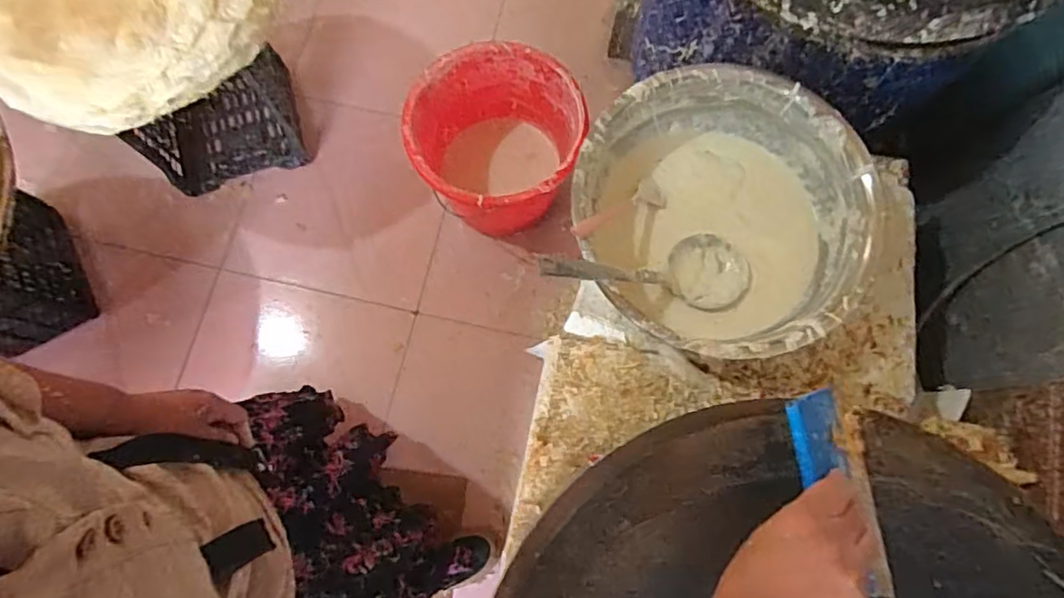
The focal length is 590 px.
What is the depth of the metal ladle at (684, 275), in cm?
77.2
